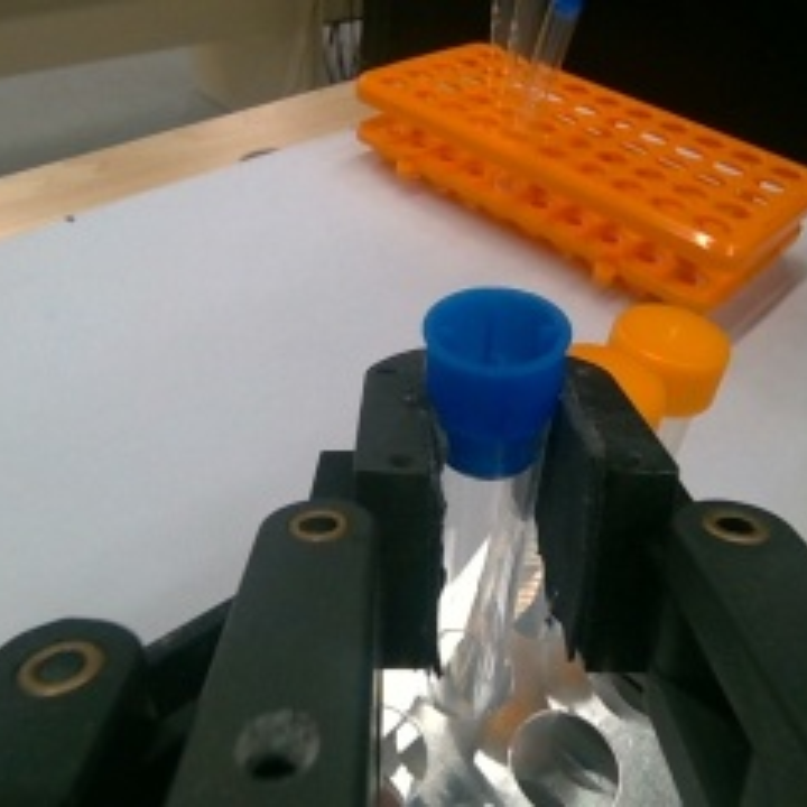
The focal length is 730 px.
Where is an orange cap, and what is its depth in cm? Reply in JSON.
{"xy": [670, 341], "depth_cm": 12.6}
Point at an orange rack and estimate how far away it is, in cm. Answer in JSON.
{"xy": [657, 200], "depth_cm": 34.6}
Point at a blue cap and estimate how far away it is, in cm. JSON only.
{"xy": [472, 398], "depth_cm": 8.8}
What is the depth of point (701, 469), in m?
0.285
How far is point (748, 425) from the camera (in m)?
0.306
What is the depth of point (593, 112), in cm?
42.2
